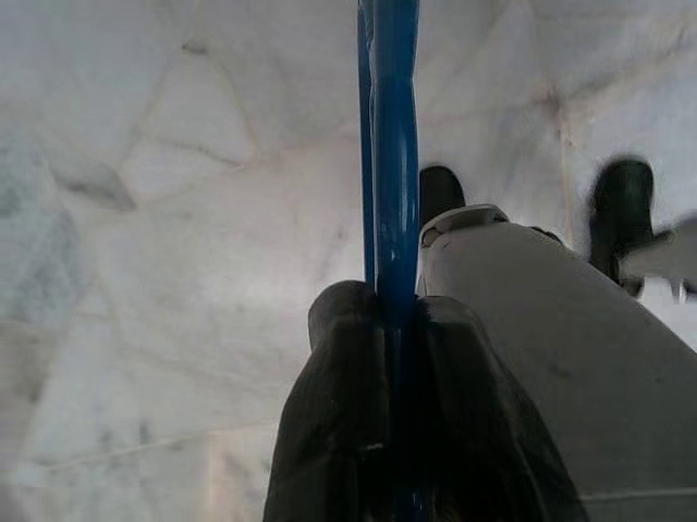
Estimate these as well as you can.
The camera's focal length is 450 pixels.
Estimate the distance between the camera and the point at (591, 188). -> Depth: 583 mm.
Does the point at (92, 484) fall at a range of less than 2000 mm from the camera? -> yep
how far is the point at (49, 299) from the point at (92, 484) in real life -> I get 388 mm.
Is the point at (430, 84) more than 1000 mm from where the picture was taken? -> nope
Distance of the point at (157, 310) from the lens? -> Roughly 699 mm from the viewpoint.
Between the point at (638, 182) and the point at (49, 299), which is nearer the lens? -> I'd say the point at (638, 182).
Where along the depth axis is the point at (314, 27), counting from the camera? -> Estimated at 555 mm.
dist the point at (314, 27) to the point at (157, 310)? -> Close to 479 mm.
